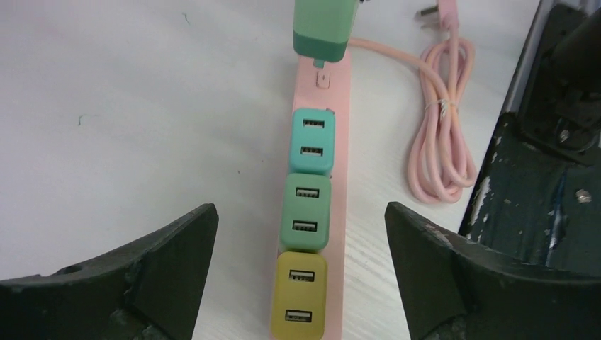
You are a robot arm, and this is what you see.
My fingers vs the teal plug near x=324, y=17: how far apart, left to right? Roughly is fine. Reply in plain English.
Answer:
The left-right offset of the teal plug near x=324, y=17 with respect to the end effector is 11 mm to the right.
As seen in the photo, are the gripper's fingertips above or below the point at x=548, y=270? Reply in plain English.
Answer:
The gripper's fingertips appear above the point at x=548, y=270 in the photo.
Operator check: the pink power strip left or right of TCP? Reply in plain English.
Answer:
To line up with the pink power strip, the gripper must shift right.
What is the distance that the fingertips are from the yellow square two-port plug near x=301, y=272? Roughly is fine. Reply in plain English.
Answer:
The Euclidean distance from the gripper fingertips to the yellow square two-port plug near x=301, y=272 is 30 mm.
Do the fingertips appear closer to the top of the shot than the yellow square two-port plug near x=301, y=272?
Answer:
Yes.
